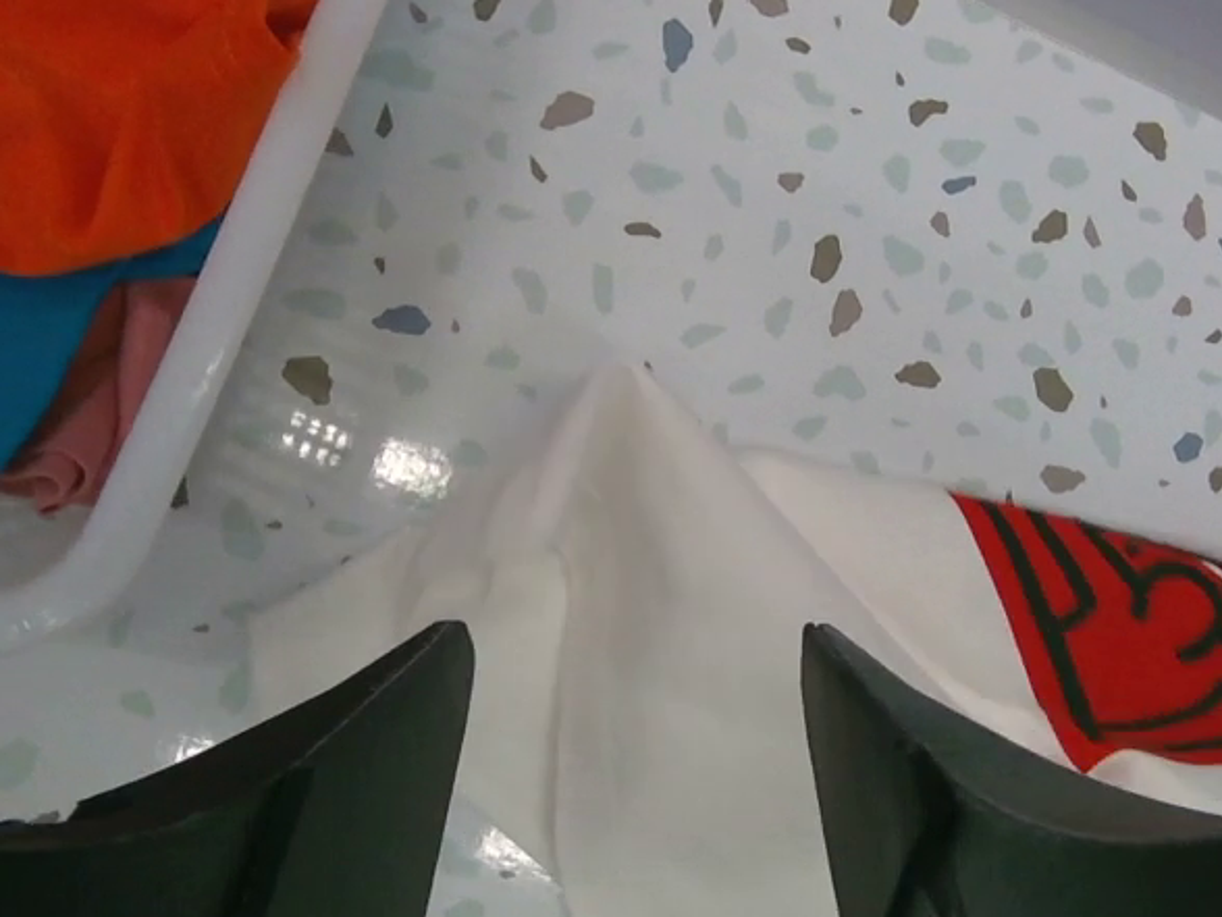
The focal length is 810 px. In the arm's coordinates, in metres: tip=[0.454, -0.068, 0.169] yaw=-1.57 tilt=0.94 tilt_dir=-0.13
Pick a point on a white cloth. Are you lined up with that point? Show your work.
White cloth: at (634, 572)
Going straight down, the gripper lands at: (579, 608)
Error right in the picture ≈ 0.019 m
Error up in the picture ≈ 0.013 m
Picture right, in the arm's axes = (cos(yaw), sin(yaw)) = (cos(-1.57), sin(-1.57)) = (0.001, -1.000)
Picture up, in the arm's axes = (-sin(yaw), cos(yaw)) = (1.000, 0.001)
Move = error right * picture right + error up * picture up = 0.019 * (0.001, -1.000) + 0.013 * (1.000, 0.001) = (0.013, -0.019) m
New position = tip + move = (0.454, -0.068) + (0.013, -0.019) = (0.467, -0.087) m
Distance to move = sqrt(0.013^2 + (-0.019)^2) = 0.023 m
Lined up (within 0.02 m)? 0.023 >= 0.02, so no
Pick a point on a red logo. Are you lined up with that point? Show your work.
Red logo: at (1160, 649)
Going straight down, the gripper lands at: (579, 608)
Error right in the picture ≈ 0.230 m
Error up in the picture ≈ -0.017 m
Picture right, in the arm's axes = (cos(yaw), sin(yaw)) = (cos(-1.57), sin(-1.57)) = (0.001, -1.000)
Picture up, in the arm's axes = (-sin(yaw), cos(yaw)) = (1.000, 0.001)
Move = error right * picture right + error up * picture up = 0.230 * (0.001, -1.000) + (-0.017) * (1.000, 0.001) = (-0.017, -0.230) m
New position = tip + move = (0.454, -0.068) + (-0.017, -0.230) = (0.437, -0.298) m
Distance to move = sqrt((-0.017)^2 + (-0.230)^2) = 0.231 m
Lined up (within 0.02 m)? 0.231 >= 0.02, so no
